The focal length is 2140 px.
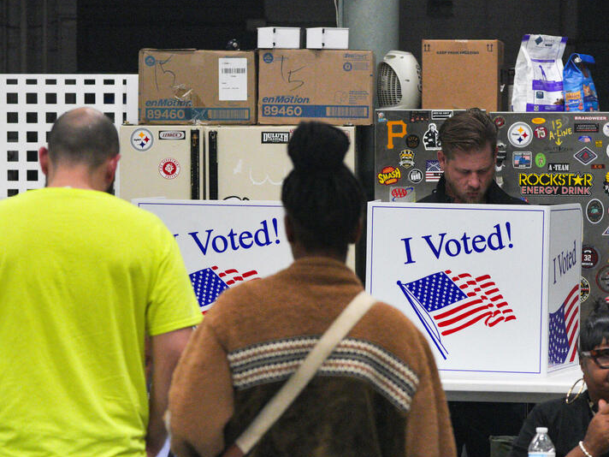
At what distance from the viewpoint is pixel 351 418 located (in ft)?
12.8

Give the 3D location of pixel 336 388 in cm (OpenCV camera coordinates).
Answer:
(6, 29, 389)

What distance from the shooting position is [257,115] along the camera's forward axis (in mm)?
11085

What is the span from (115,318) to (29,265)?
0.24 metres

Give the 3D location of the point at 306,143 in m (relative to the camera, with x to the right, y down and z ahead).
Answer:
(0.00, -0.16, 4.08)

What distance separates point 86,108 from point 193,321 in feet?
2.14

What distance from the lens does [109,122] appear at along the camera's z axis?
18.2 ft

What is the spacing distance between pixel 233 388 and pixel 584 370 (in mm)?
3480

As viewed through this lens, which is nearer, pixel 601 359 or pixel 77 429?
pixel 77 429

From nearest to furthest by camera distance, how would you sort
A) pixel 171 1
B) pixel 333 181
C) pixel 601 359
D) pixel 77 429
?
pixel 333 181, pixel 77 429, pixel 601 359, pixel 171 1

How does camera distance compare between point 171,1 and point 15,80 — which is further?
point 171,1

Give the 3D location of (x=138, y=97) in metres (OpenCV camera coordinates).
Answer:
(-0.85, -0.67, 11.05)

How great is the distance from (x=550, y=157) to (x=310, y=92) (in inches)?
60.7

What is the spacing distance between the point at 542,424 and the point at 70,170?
248cm

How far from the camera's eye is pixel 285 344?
154 inches

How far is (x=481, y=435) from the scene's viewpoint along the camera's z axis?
8.76 m

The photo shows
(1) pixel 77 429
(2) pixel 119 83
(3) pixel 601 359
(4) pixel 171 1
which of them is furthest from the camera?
(4) pixel 171 1

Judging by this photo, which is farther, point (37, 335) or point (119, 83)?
point (119, 83)

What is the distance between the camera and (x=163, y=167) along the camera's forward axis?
37.0 feet

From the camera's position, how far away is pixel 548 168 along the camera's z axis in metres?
11.8

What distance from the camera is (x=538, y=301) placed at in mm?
7716

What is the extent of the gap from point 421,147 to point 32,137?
6.92ft

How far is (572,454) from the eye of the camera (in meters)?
6.89
